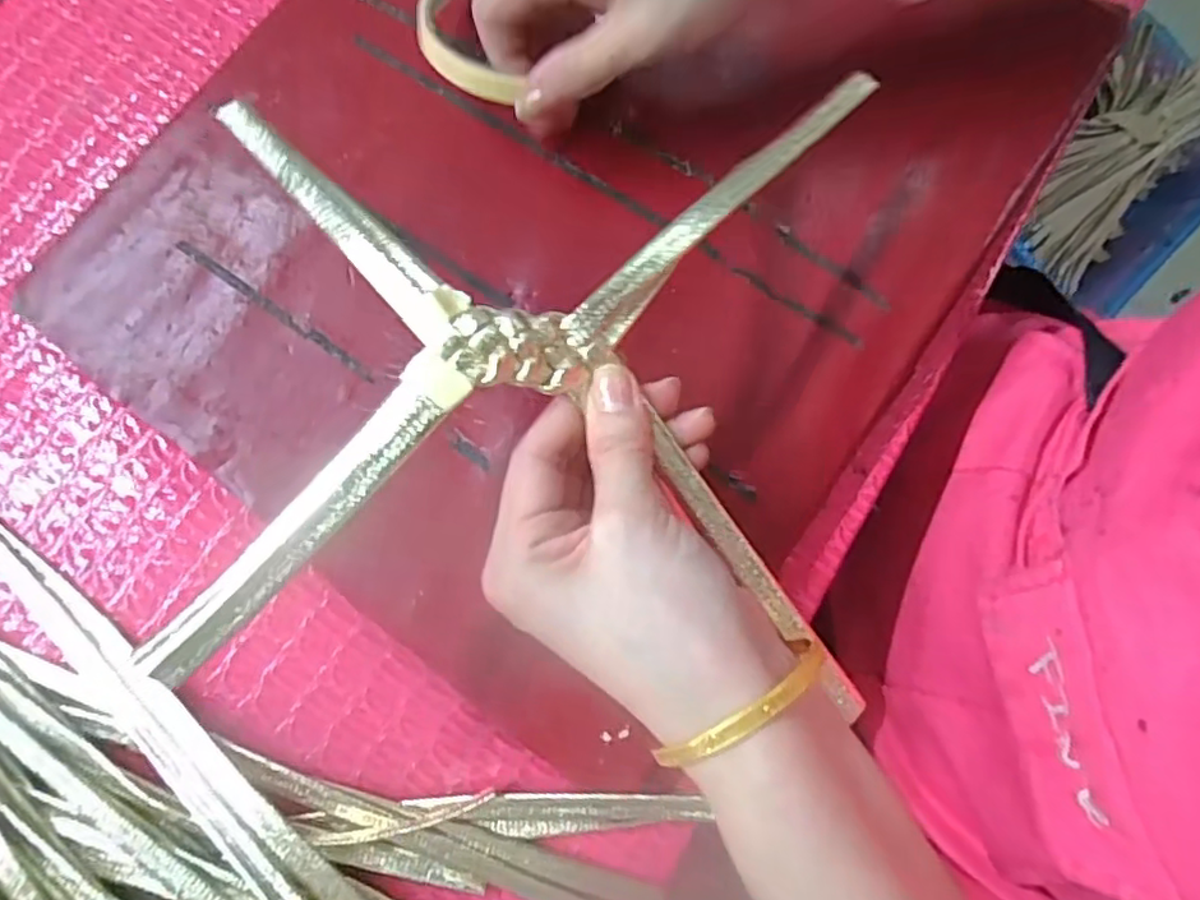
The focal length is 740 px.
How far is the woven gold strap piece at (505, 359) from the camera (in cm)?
22.2
